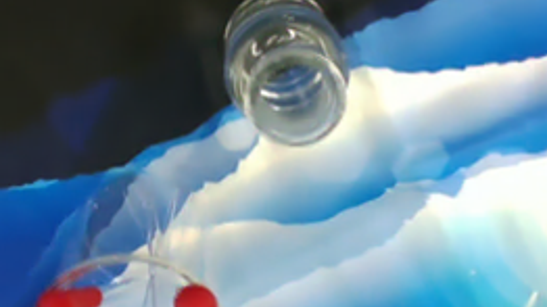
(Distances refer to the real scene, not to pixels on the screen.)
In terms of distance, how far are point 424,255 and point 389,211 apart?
0.029m

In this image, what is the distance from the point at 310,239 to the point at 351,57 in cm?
8.7

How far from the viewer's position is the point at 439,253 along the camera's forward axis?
437 mm

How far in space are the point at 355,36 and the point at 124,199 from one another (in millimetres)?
125

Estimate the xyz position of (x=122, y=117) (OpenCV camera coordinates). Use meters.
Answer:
(-0.065, -0.015, 0.402)

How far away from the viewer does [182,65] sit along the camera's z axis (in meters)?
0.394

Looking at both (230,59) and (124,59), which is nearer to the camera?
(230,59)

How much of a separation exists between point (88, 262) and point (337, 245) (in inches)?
4.48

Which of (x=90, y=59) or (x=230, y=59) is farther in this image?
(x=90, y=59)

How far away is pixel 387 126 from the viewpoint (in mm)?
410

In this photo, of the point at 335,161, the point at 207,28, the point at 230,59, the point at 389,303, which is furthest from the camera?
the point at 389,303

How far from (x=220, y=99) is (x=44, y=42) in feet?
0.252

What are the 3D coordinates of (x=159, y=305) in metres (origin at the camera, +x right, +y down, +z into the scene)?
(-0.053, 0.071, 0.440)

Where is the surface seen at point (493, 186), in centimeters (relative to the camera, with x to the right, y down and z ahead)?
(9.8, 1.5, 42.5)

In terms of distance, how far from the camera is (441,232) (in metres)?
0.433

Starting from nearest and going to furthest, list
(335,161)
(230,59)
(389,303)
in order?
(230,59)
(335,161)
(389,303)

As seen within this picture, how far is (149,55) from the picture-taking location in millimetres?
392

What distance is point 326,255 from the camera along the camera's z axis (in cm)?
43.4

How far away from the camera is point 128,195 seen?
41.6 cm

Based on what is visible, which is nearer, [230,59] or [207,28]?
[230,59]

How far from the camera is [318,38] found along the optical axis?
0.335 meters

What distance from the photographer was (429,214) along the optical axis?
16.88 inches

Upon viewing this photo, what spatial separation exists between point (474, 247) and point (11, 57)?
223 mm
